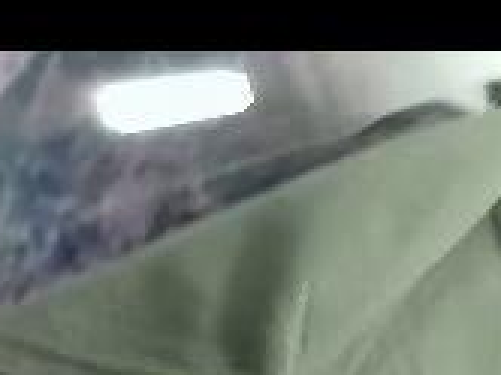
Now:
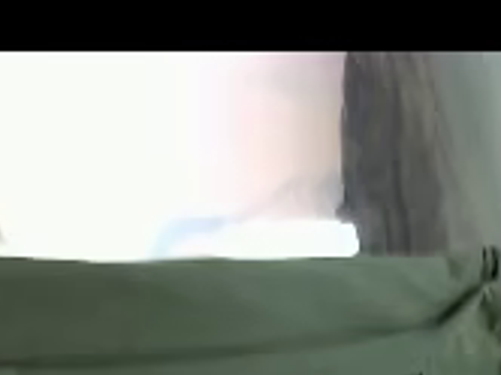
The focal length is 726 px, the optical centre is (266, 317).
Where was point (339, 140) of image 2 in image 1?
out of view
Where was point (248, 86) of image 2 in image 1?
out of view
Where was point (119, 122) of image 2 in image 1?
out of view
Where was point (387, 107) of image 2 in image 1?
out of view
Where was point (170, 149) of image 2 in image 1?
out of view
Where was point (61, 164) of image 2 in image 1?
out of view
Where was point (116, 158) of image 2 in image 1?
out of view
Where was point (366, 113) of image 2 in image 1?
out of view
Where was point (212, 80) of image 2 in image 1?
out of view
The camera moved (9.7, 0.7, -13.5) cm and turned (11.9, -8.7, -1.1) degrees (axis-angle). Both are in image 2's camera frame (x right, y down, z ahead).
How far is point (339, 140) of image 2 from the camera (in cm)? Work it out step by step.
Same point in image 1: out of view, so can't triangulate
Estimated depth ≈ 62.5 cm
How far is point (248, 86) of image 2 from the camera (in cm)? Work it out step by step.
Same point in image 1: out of view, so can't triangulate
Estimated depth ≈ 54.2 cm
